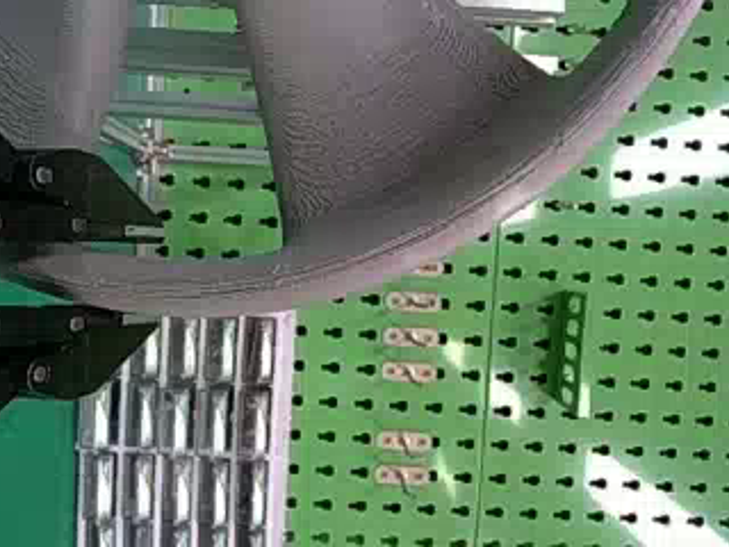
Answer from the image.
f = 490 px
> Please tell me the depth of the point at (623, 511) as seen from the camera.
0.711 m
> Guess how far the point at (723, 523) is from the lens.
0.717 m
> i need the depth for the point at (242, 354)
0.527 m
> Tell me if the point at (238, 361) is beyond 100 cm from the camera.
nope
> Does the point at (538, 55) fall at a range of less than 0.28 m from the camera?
nope
